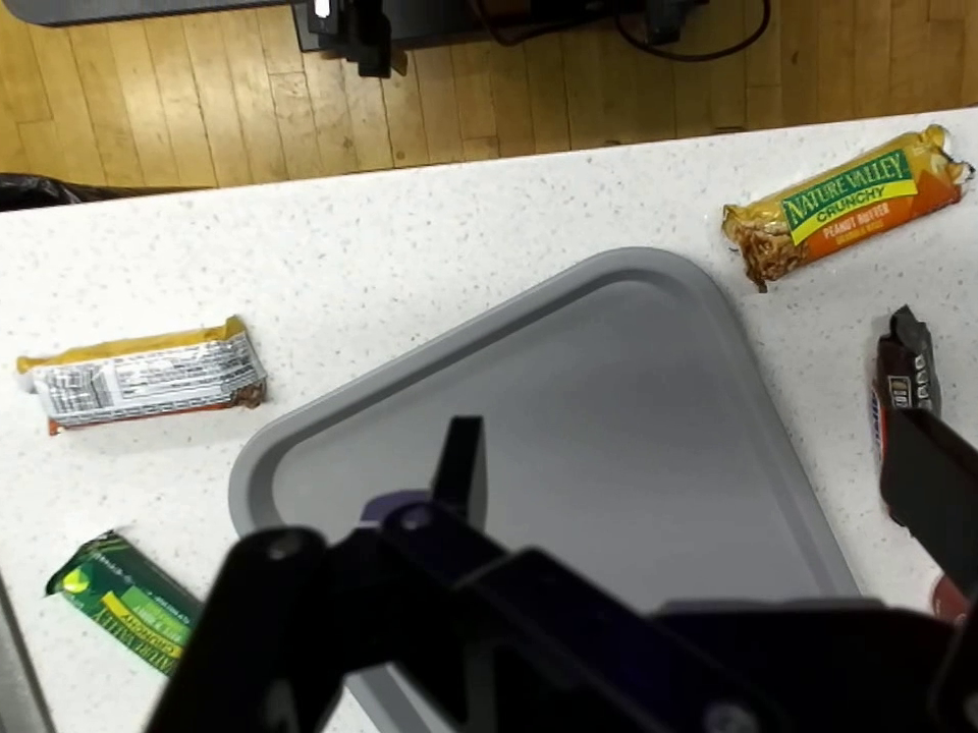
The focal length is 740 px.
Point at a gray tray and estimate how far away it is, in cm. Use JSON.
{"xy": [649, 485], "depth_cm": 44.3}
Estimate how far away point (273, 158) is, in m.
1.227
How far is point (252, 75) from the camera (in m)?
1.188
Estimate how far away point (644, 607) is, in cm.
46.6
